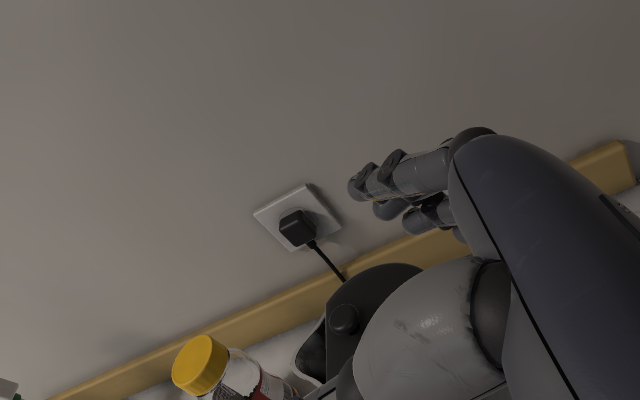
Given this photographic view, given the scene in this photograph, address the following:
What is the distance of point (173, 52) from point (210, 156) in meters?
0.126

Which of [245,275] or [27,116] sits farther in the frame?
[245,275]

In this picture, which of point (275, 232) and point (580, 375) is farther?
point (275, 232)

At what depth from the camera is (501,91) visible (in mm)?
487

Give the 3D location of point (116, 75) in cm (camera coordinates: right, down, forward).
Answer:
(-20.9, -12.8, 47.4)

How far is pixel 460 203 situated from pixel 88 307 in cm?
73.5

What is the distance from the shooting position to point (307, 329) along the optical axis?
0.700 m

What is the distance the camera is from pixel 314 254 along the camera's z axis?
0.642 m

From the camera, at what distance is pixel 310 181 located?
56.1cm

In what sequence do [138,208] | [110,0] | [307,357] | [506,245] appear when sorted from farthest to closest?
[138,208], [110,0], [307,357], [506,245]

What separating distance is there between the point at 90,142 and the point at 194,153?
0.383 ft

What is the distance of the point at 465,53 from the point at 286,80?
182 mm

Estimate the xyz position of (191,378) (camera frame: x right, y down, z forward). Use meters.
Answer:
(-0.143, 0.199, 0.513)

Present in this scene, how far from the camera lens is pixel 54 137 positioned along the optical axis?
520 millimetres

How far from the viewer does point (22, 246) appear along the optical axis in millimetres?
630

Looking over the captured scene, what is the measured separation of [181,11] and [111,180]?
233 millimetres

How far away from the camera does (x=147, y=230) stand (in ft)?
2.007

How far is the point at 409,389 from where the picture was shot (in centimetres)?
10.2

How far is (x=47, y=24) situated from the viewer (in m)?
0.441

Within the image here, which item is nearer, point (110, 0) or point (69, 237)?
point (110, 0)

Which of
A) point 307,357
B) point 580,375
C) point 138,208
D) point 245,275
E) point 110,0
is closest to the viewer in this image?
point 580,375

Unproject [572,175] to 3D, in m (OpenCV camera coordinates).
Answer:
(0.060, -0.006, 0.109)

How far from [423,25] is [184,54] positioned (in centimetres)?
23.6
